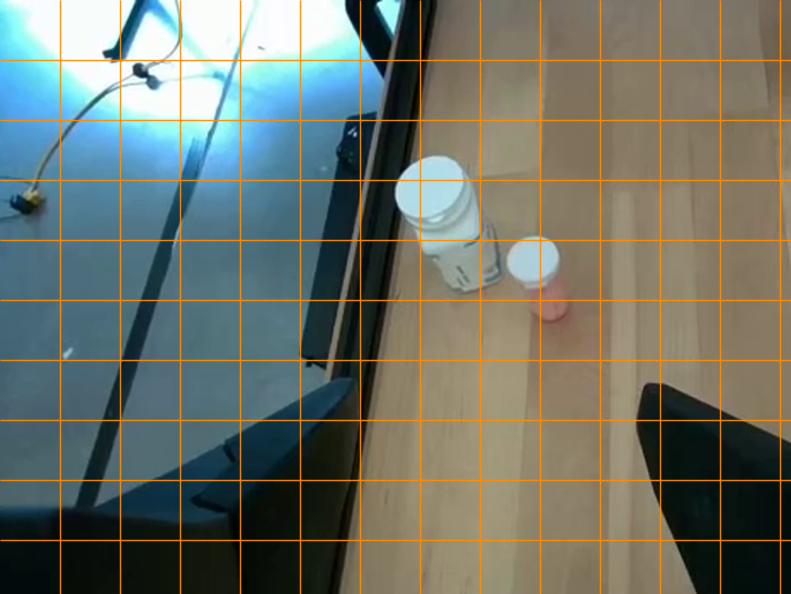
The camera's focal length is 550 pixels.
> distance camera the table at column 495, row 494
around 30.3 cm
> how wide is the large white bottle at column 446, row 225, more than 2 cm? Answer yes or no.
yes
